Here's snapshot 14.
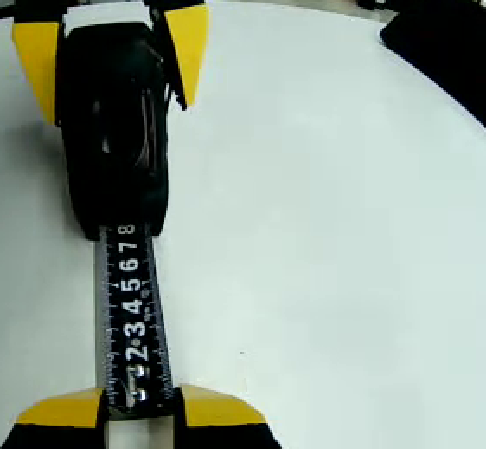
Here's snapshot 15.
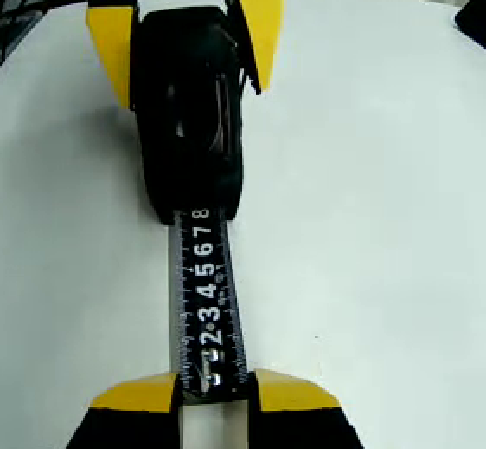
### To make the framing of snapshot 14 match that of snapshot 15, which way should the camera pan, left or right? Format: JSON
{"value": "left"}

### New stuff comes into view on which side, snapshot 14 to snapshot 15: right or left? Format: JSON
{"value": "left"}

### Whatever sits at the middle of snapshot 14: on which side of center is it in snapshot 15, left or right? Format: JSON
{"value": "right"}

